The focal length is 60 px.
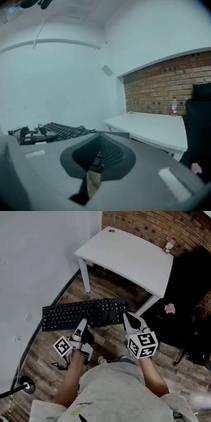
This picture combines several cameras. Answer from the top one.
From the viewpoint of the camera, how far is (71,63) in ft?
2.89

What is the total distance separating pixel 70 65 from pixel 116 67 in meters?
0.88

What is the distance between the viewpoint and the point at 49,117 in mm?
723

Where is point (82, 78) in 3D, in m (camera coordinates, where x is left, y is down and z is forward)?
(0.399, -0.485, 0.998)

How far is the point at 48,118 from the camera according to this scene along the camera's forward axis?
2.336 feet

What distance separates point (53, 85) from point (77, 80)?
1.286 feet

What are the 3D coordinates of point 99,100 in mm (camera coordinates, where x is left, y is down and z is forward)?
(112, -89, 1160)

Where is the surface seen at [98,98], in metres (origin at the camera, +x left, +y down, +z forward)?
(0.134, -0.135, 1.147)

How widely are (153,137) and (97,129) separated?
0.94 m

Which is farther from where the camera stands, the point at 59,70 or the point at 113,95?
the point at 113,95

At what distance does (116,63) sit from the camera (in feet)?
3.67

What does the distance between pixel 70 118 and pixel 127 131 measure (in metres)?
0.84

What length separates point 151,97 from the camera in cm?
87.5

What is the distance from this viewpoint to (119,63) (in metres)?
1.06

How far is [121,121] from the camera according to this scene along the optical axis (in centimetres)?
76.9

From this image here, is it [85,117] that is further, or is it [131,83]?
[131,83]

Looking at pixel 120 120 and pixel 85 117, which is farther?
pixel 85 117

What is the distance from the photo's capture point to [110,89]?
1.30 m

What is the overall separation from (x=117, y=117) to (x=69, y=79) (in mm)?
1007

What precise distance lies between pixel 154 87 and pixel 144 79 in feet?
0.68

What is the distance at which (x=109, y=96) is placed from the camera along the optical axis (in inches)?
50.85
